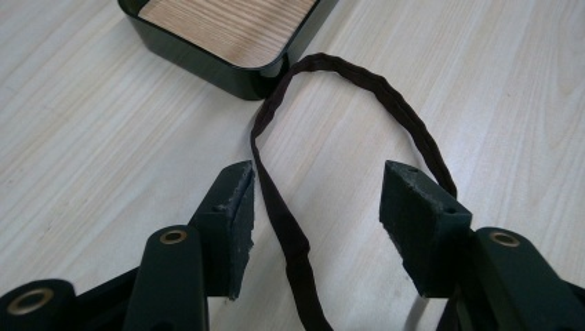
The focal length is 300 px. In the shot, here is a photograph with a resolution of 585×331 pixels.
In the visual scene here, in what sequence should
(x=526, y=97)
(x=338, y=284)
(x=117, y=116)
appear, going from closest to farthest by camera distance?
(x=338, y=284) < (x=117, y=116) < (x=526, y=97)

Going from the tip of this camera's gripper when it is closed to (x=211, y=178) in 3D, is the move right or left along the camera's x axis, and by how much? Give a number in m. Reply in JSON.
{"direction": "left", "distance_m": 0.053}

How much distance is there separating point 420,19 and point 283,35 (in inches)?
3.87

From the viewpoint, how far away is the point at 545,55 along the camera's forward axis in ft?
0.661

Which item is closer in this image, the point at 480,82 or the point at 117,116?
the point at 117,116

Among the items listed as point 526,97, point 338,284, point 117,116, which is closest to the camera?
point 338,284

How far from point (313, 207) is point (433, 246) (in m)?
0.089

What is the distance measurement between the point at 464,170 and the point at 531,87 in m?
0.081

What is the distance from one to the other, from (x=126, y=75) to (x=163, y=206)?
3.32 inches

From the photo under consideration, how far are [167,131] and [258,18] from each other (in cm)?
8.8

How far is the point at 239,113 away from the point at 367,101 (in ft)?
0.253

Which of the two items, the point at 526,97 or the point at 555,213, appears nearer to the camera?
the point at 555,213

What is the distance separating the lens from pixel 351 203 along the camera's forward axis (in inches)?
6.32

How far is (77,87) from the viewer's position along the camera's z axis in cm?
17.2

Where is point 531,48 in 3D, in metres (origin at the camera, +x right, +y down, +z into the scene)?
(0.163, -0.080, 0.203)

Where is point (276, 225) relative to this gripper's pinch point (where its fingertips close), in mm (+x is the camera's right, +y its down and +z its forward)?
(-18, 23, 39)

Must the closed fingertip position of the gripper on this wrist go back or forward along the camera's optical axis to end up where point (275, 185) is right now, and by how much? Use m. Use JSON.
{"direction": "forward", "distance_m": 0.047}

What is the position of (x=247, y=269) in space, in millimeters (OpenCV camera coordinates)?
(-22, 51, 146)

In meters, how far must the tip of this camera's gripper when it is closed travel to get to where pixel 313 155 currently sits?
0.056

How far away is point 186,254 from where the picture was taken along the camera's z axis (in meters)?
0.062

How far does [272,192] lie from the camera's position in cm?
15.5

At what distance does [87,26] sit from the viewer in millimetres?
186

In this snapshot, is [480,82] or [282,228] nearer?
[282,228]

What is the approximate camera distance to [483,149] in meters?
0.176

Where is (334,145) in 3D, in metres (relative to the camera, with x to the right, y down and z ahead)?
(0.024, -0.011, 0.171)

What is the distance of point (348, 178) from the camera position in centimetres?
16.5

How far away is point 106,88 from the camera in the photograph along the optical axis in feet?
0.567
